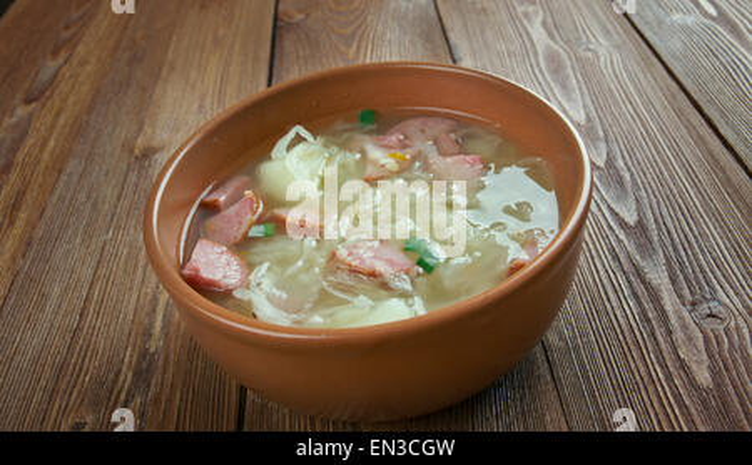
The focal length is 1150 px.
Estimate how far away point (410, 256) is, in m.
0.433
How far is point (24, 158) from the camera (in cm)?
60.5
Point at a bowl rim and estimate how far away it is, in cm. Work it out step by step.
Position in the image: (358, 332)
Endpoints: (151, 261), (589, 201)
Size in the image = √((589 - 151)² + (261 - 201)²) = 442 px
Actual size ≈ 14.8 cm
Distance = focal length · actual size / size in the image = 1150 · 14.8 / 442 = 38.5 cm
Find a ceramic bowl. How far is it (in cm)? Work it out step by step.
Position in the image: (391, 347)
Endpoints: (164, 286), (585, 216)
Size in the image = √((585 - 164)² + (286 - 216)²) = 427 px
Actual size ≈ 14.7 cm
Distance = focal length · actual size / size in the image = 1150 · 14.7 / 427 = 39.6 cm
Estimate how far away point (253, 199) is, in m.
0.471
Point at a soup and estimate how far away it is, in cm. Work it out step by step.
Position in the image: (370, 221)
Endpoints: (186, 255), (553, 191)
Size in the image = √((553 - 186)² + (255 - 191)²) = 373 px
Actual size ≈ 14.8 cm
Distance = focal length · actual size / size in the image = 1150 · 14.8 / 373 = 45.6 cm
